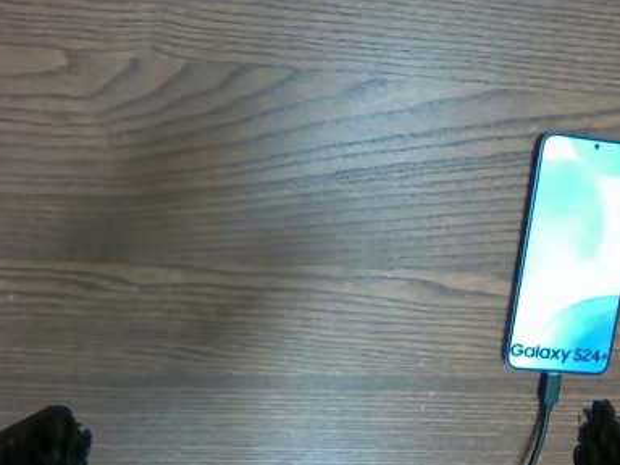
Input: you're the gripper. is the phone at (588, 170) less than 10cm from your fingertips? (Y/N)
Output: N
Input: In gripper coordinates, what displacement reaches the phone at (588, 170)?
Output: 16.2cm right; 2.9cm down; 25.5cm forward
